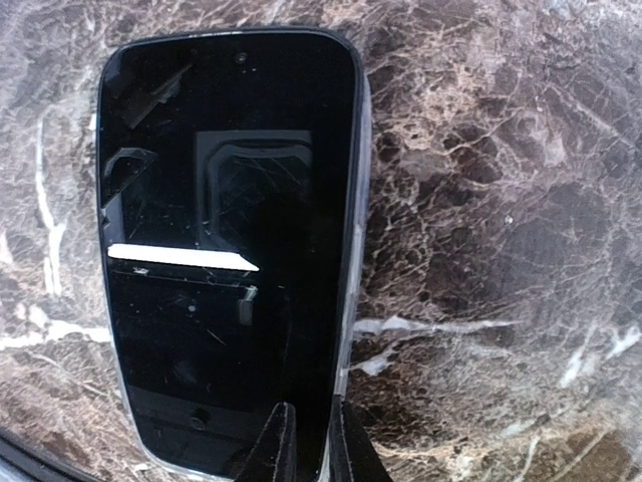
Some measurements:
What is the depth value of the black phone @ (222, 252)? Reply in plain English. -> The black phone @ (222, 252) has a depth from the camera of 8.9 centimeters.
Using depth, how far is the black phone @ (222, 252) from the marble table @ (501, 201)? Reply in plain English. -> From the black phone @ (222, 252) to the marble table @ (501, 201) it is 8.0 centimeters.
Estimate depth: the marble table @ (501, 201). Reply in plain English. -> The marble table @ (501, 201) is at a depth of 9.0 centimeters.
How far apart, point to point, are the spot at pixel (292, 257) and the spot at pixel (336, 424)? Reply in plain English. -> Measured point to point, the spot at pixel (292, 257) and the spot at pixel (336, 424) are 4.4 centimeters apart.
What's the range from the camera to the spot at pixel (292, 257)? Reply in plain English. -> The range from the camera to the spot at pixel (292, 257) is 8.8 centimeters.
